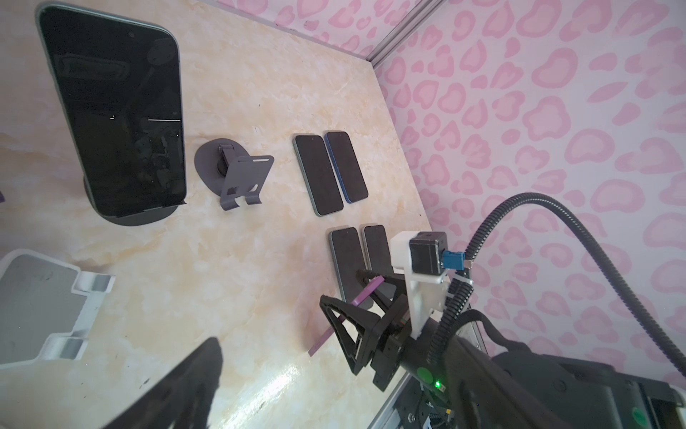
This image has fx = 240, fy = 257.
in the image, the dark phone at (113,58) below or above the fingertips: Above
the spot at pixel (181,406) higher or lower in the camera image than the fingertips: Lower
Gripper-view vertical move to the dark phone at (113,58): Up
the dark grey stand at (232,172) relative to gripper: 5 inches left, then 0 inches up, then 9 inches forward
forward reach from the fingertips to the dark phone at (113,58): 5 inches
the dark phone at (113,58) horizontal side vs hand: Left
